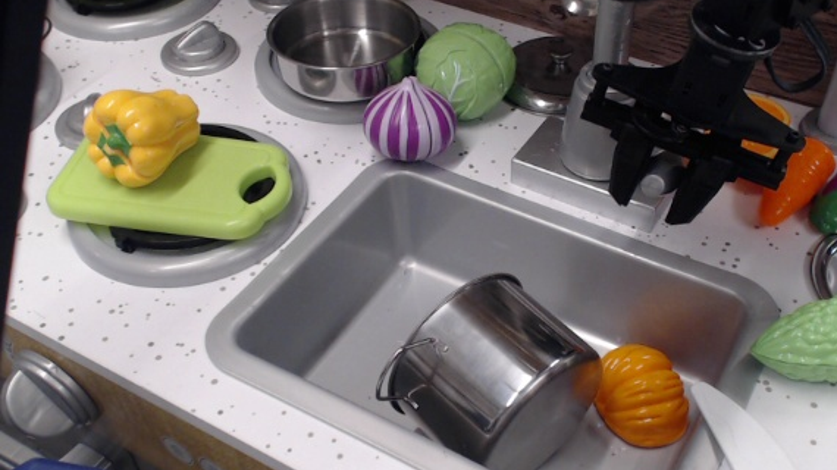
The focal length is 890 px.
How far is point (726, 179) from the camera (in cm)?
42.8
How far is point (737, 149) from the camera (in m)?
0.42
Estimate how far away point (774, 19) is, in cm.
37.1
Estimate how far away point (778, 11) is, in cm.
36.7
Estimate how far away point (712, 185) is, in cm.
43.3
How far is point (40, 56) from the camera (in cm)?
12.9
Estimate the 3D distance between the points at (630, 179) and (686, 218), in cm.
3.6
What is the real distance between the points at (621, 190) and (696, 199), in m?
0.04
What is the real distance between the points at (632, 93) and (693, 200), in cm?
6.6
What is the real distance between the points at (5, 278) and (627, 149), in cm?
33.2
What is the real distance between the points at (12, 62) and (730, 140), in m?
0.35
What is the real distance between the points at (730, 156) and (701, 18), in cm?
7.2
